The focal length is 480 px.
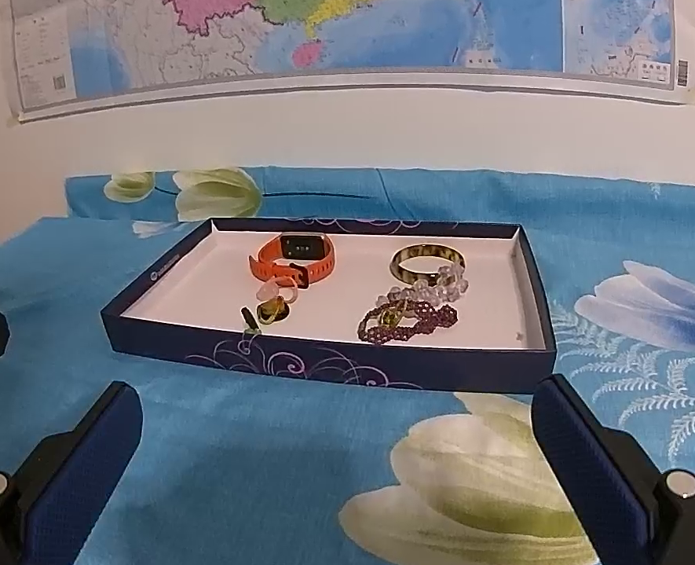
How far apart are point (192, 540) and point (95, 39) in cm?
62.1

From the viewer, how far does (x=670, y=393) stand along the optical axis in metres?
0.242

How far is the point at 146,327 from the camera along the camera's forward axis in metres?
0.298

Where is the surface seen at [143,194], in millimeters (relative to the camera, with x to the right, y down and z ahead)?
(-270, -114, 589)

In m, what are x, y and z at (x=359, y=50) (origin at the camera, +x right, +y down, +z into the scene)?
(0.014, -0.248, 0.474)

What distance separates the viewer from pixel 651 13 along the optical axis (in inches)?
14.82

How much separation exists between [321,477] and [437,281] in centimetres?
19.0

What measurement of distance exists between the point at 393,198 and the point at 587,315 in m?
0.256

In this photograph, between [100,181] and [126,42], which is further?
[100,181]

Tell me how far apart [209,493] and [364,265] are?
0.805ft

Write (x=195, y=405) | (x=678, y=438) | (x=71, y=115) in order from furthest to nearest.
(x=71, y=115)
(x=195, y=405)
(x=678, y=438)

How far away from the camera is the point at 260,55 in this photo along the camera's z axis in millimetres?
499

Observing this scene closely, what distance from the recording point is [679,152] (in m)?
0.436

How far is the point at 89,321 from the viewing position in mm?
352

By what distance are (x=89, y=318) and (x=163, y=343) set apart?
10.7cm

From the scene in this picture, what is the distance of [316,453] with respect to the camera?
237 millimetres

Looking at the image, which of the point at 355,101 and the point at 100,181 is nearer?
the point at 355,101

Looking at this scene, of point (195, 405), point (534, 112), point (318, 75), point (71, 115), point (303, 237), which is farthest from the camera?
point (71, 115)

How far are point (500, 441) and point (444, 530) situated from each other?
0.206 feet

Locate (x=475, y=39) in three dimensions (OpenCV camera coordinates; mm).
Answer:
(135, -249, 441)

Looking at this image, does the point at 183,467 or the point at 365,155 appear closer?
the point at 183,467

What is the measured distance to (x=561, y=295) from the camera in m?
0.350

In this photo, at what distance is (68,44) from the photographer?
0.538m
